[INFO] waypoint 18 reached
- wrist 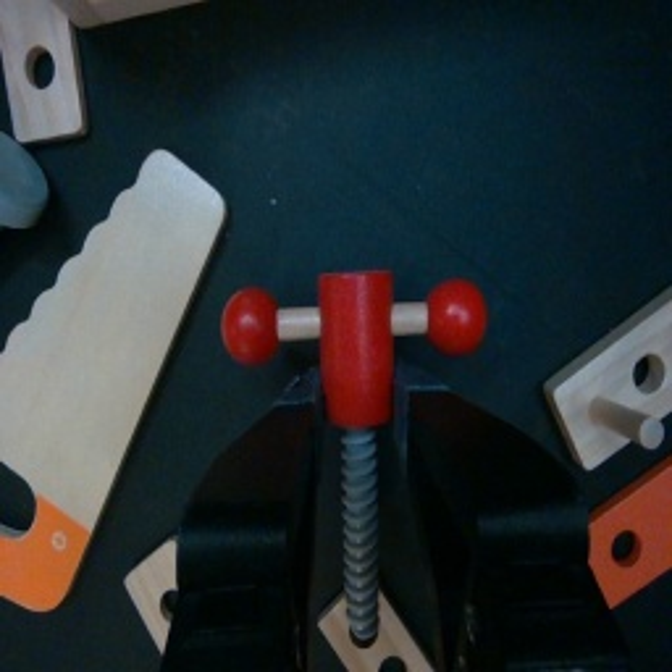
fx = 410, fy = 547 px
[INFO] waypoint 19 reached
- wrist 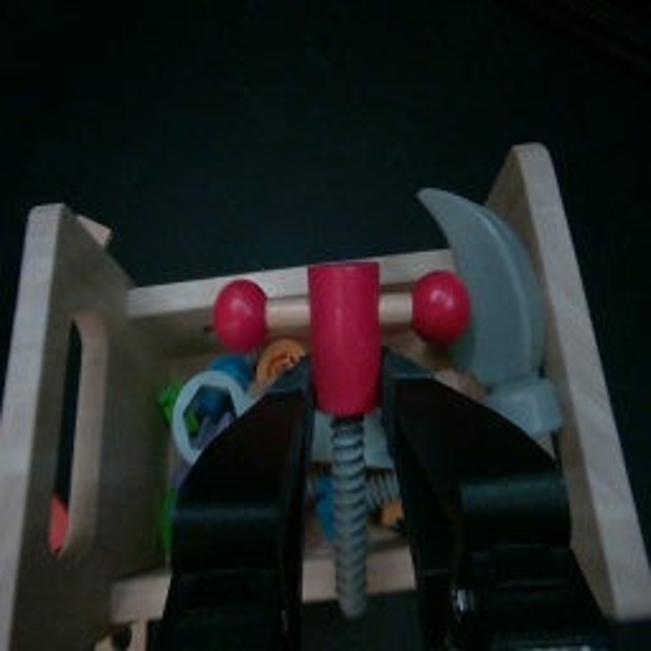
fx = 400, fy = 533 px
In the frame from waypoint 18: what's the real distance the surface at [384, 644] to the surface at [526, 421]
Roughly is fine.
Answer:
3 inches.
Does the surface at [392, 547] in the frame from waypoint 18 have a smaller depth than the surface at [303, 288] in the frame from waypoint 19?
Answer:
Yes.
